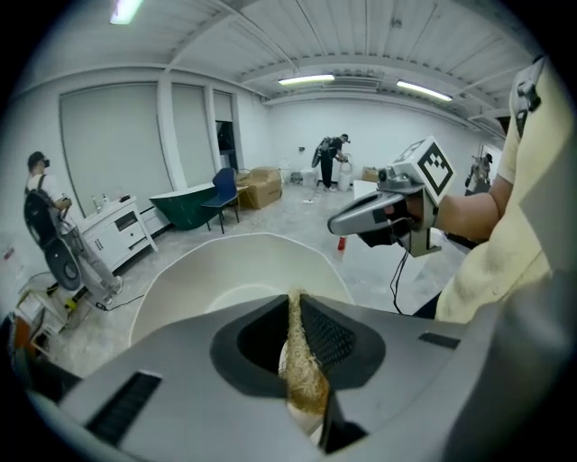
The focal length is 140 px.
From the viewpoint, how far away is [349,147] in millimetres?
3279

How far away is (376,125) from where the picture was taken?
2.723 m

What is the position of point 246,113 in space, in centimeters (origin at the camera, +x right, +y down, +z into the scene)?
(-116.1, -300.5, 278.6)

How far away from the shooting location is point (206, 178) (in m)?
2.491

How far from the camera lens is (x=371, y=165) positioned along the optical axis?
129.29 inches

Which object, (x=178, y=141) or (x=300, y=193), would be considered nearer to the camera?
(x=178, y=141)

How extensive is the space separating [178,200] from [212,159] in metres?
1.486

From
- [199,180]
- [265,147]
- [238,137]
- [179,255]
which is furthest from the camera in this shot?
[265,147]

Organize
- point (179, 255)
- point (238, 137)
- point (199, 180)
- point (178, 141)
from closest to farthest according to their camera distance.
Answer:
point (179, 255)
point (178, 141)
point (199, 180)
point (238, 137)

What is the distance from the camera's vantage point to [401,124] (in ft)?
7.973

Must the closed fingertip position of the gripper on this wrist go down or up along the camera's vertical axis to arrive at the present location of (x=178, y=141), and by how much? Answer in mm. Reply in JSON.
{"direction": "up", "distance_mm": 1622}

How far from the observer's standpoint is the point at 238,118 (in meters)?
2.649

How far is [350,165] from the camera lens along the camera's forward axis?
3346mm

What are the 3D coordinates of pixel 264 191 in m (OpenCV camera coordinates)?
(-0.495, -0.698, 2.419)

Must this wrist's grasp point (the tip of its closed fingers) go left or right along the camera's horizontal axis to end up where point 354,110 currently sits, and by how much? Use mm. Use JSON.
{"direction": "right", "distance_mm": 1650}

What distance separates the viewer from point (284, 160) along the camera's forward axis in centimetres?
376.5

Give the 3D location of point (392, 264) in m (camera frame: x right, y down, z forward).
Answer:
(0.948, 0.330, 1.093)

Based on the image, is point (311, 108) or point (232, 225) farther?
point (311, 108)

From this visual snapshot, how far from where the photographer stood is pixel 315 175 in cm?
372.7

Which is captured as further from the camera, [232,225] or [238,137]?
[238,137]

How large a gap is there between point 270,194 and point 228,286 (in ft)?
8.221

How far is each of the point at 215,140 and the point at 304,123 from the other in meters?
2.509

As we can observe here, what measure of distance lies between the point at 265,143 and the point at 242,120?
1.054 m

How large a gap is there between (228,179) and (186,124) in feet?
5.235

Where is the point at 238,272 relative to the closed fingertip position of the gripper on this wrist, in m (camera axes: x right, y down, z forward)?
(-0.113, 0.032, 0.142)

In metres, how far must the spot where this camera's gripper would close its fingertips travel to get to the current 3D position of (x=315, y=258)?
0.123

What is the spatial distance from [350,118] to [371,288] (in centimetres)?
402.0
